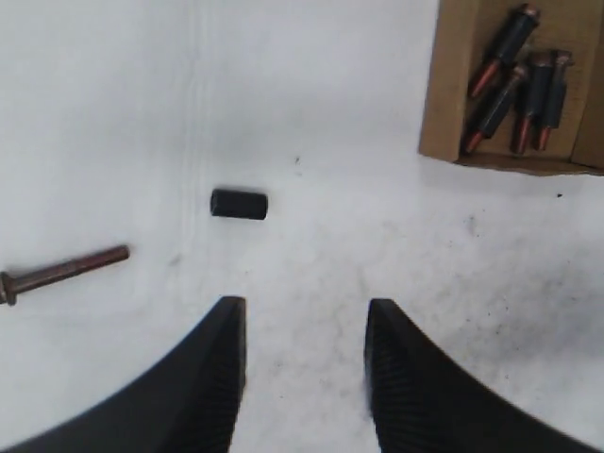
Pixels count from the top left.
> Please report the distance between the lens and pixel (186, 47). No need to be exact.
~0.28 m.
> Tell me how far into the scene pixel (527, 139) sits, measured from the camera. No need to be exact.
~0.35 m.
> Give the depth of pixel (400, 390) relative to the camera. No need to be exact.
~0.09 m.
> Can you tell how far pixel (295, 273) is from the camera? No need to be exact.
~0.33 m.
